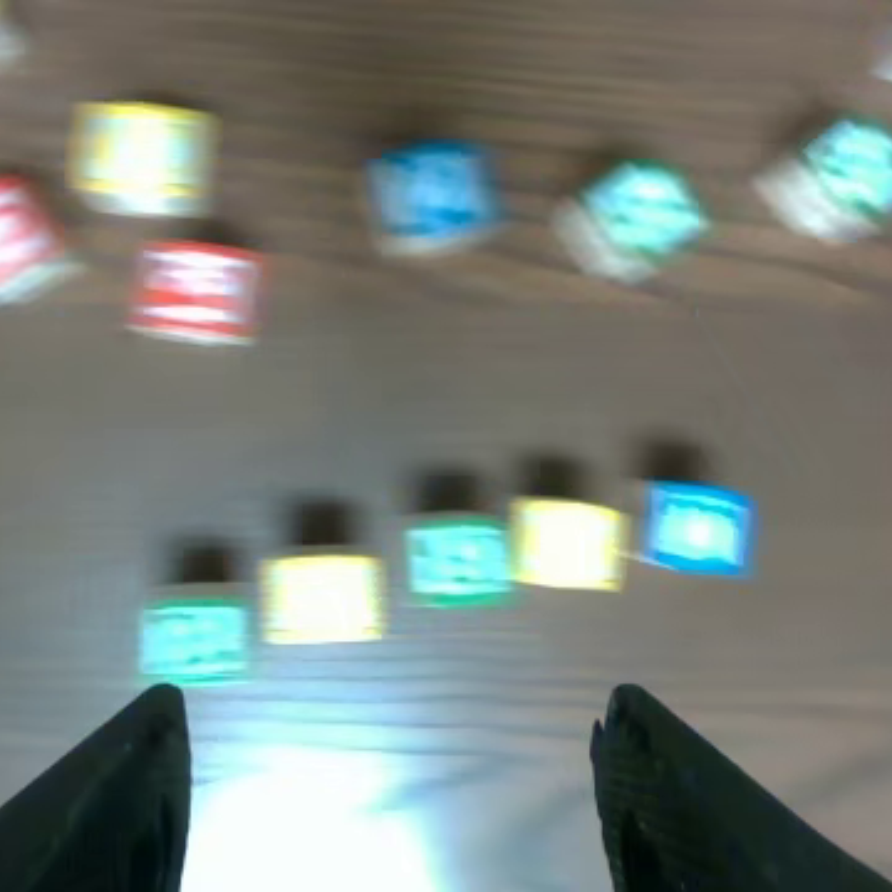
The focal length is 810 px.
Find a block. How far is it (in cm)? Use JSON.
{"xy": [142, 139], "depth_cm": 26.8}
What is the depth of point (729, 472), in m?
0.324
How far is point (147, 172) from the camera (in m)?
0.269
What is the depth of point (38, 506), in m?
0.298
